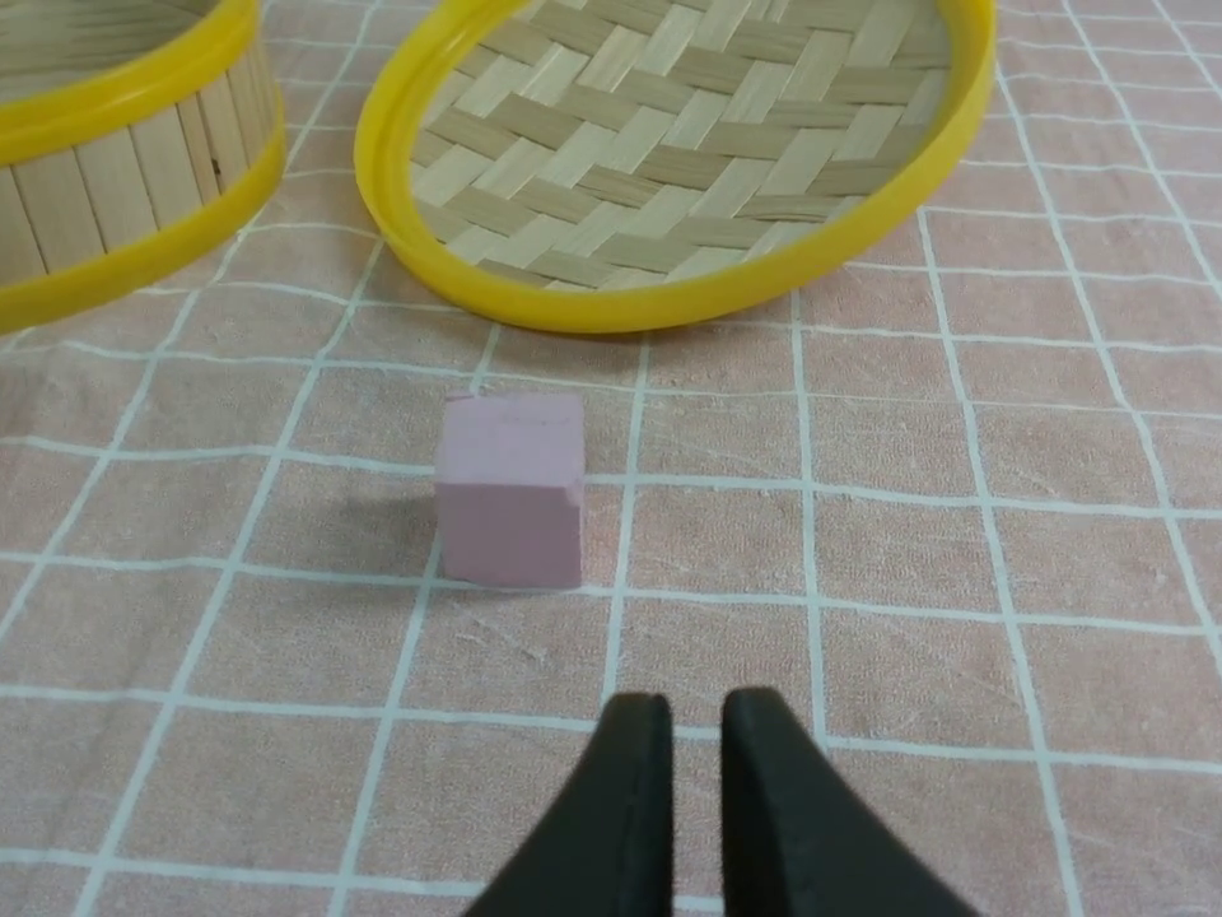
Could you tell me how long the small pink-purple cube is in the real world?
47 millimeters.
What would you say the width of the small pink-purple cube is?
34 millimeters.
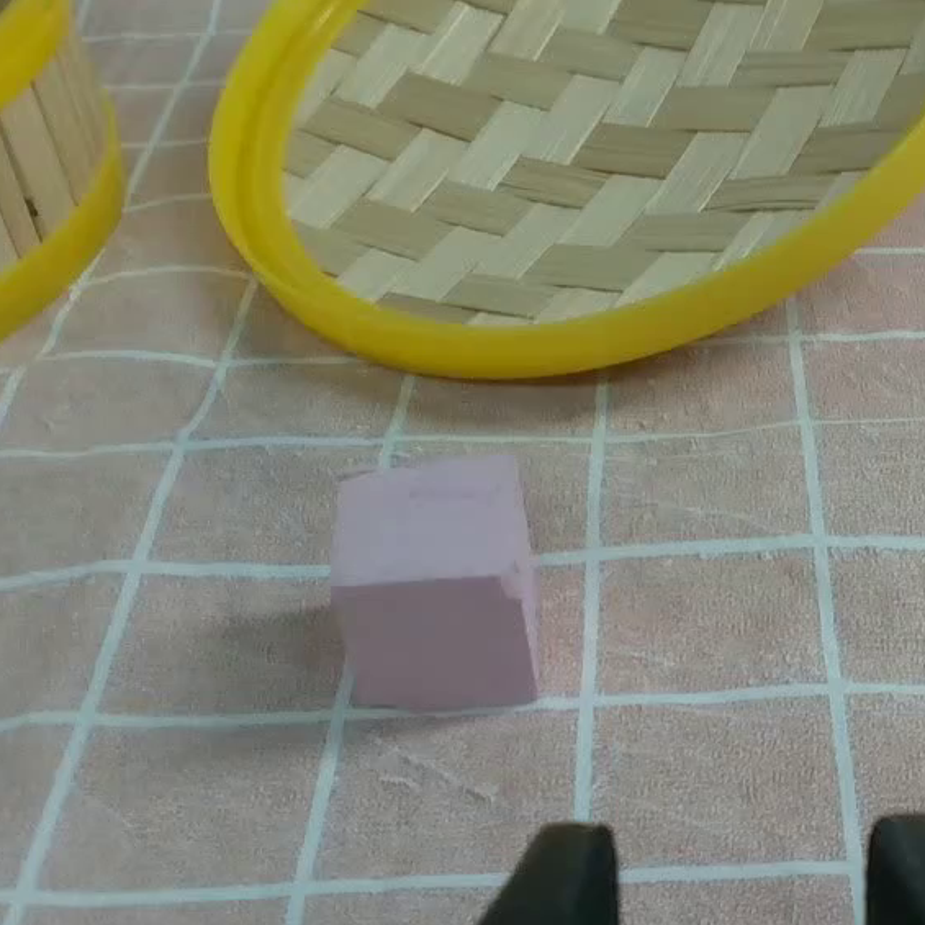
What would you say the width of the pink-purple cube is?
37 millimeters.
